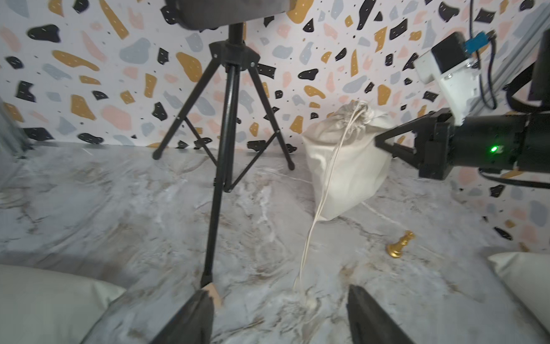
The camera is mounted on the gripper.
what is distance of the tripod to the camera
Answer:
Looks like 11.1 inches.
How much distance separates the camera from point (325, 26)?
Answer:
17.9 inches from the camera.
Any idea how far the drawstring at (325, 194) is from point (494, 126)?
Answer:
Roughly 9.4 inches.
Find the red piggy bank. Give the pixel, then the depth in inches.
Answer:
I don't see the red piggy bank anywhere in the frame.
